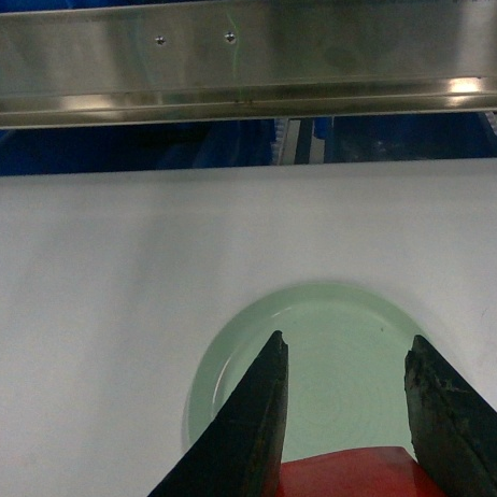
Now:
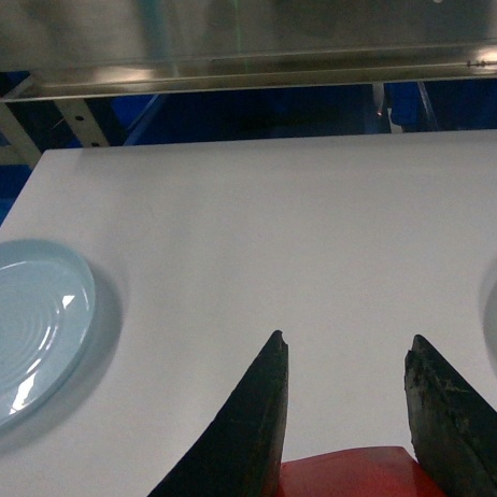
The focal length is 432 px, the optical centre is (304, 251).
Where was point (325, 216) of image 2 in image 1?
[99, 260]
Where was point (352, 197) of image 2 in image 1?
[134, 239]
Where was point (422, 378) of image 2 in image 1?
on the gripper
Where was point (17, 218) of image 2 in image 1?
out of view
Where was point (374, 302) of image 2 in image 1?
[106, 357]
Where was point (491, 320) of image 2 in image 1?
[208, 381]
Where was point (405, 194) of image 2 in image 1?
[186, 237]
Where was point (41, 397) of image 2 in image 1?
out of view
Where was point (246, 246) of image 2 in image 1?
[11, 290]
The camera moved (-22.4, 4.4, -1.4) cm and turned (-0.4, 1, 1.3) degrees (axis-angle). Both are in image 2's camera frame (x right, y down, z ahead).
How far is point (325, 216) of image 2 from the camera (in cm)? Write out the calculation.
In image 1: (99, 260)
Lens distortion: small
With the camera's turn undone = (99, 260) rotated by (0.4, -1, -1.3) degrees = (90, 262)
Parallax in x = 90 − 325 = -235 px
Pixels from centre = 90 − 304 = -214 px
Depth = (focal length × move right − pixels from centre × move ahead) ÷ parallax = (432 × (-22.4) − (-214) × (-1.4)) ÷ (-235) = (-9676.8 − 299.6) ÷ (-235) = -9976.4 ÷ (-235) = 42.5 cm
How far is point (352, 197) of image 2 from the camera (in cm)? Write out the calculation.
In image 1: (134, 239)
Lens distortion: small
With the camera's turn undone = (134, 239) rotated by (0.4, -1, -1.3) degrees = (125, 240)
Parallax in x = 125 − 352 = -227 px
Pixels from centre = 125 − 304 = -179 px
Depth = (focal length × move right − pixels from centre × move ahead) ÷ parallax = (432 × (-22.4) − (-179) × (-1.4)) ÷ (-227) = (-9676.8 − 250.6) ÷ (-227) = -9927.4 ÷ (-227) = 43.7 cm
